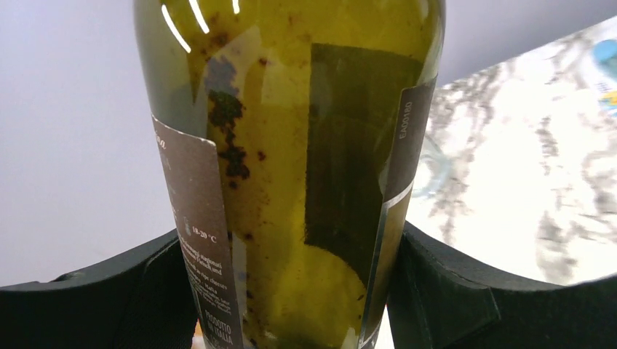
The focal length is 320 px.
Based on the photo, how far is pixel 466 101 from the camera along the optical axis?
1.811 ft

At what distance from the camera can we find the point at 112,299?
0.068 m

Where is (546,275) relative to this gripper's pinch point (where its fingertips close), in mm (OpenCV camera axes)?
(257, 84, 181)

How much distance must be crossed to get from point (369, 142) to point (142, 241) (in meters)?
0.609

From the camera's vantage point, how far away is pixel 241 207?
2.65 inches

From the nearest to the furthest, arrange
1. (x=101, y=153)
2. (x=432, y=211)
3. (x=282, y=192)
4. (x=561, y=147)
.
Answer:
1. (x=282, y=192)
2. (x=561, y=147)
3. (x=432, y=211)
4. (x=101, y=153)

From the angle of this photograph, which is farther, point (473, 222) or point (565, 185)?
point (473, 222)

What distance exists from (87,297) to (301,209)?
0.045 m

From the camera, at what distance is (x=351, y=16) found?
2.11 inches

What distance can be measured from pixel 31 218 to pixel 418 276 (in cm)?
59.6

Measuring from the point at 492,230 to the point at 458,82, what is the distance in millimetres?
319

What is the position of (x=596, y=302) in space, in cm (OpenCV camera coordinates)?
(3.6, 1.6, 3.9)

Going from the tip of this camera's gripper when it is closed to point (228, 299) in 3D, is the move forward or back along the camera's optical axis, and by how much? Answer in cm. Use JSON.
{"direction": "back", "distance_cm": 6.8}

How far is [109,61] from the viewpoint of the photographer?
559 mm

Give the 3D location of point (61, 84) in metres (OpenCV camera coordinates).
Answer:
(-0.420, -0.158, 0.524)

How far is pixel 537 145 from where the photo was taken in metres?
0.414

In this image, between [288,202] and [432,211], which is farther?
[432,211]

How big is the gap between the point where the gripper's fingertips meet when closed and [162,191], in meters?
0.536

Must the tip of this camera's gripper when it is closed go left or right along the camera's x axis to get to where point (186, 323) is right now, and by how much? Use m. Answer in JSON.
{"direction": "left", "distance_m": 0.036}

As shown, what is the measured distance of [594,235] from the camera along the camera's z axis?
1.047 feet

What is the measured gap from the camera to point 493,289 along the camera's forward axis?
0.056m

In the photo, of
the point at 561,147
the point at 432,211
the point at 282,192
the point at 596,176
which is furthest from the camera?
the point at 432,211

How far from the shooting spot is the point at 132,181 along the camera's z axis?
1.885 ft

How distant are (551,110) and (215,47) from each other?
1.682 ft

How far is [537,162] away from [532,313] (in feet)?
1.445

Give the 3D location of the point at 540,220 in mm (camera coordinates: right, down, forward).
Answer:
(267, 49, 363)

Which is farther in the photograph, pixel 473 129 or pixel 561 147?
pixel 473 129
